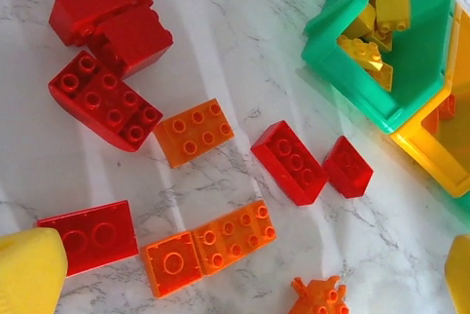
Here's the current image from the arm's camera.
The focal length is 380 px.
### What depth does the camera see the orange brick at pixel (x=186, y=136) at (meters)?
approx. 0.256 meters

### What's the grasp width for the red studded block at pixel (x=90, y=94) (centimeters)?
approx. 3.5 centimeters

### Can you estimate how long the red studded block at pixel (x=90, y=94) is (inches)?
approx. 2.4 inches

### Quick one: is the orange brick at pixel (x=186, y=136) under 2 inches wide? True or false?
true

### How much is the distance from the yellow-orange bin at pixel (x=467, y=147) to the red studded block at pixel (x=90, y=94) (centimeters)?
approx. 40.1 centimeters

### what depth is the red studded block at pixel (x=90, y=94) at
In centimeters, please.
approx. 22.4 centimeters

